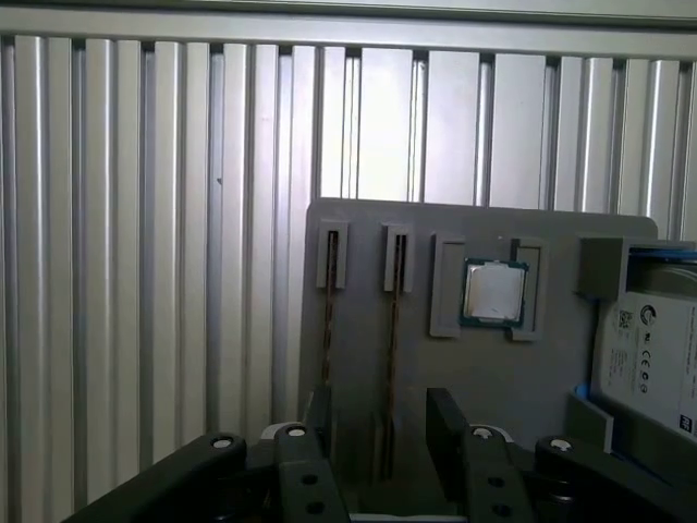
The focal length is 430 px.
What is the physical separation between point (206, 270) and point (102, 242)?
2.49 inches

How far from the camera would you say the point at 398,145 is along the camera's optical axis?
25.1 centimetres

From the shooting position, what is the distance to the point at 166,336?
0.256 meters

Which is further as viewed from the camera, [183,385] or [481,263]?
[183,385]

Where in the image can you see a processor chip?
[494,293]

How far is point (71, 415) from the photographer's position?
0.846ft

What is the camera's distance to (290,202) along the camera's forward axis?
252mm

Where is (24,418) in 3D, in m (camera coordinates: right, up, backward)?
(-0.197, -0.092, -0.258)

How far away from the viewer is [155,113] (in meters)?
0.250

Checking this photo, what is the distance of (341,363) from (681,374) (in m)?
0.162

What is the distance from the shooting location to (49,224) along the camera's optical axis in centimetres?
25.1

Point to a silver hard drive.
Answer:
[653,349]

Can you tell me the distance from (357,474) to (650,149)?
259mm

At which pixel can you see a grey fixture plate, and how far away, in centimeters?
[359, 252], 24.4 centimeters

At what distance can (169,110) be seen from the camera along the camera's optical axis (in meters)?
0.248

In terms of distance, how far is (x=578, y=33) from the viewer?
247 millimetres

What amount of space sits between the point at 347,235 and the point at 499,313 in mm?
94

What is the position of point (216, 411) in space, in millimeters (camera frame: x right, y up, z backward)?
(-81, -88, -260)
